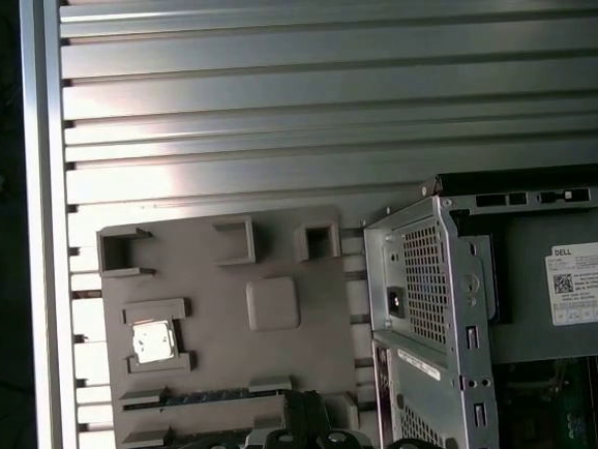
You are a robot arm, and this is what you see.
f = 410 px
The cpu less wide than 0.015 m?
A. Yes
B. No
B
